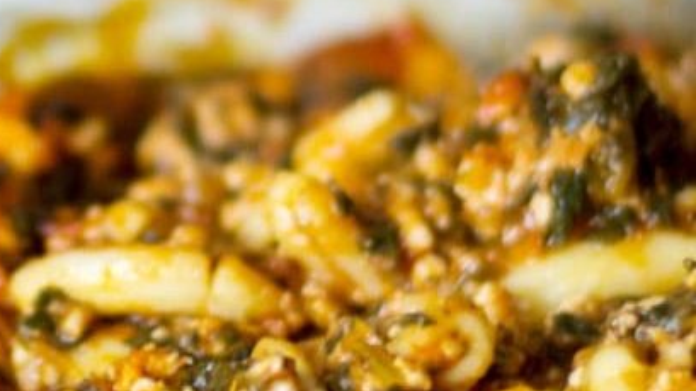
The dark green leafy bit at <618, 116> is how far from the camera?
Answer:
16.3 in
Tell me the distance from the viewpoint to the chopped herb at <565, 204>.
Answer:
16.3 in
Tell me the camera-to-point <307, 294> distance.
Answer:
16.5 in
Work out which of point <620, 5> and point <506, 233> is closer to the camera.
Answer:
point <506, 233>
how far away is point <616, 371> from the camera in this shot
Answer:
15.1 in
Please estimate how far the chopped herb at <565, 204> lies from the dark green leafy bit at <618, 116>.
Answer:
0.6 in
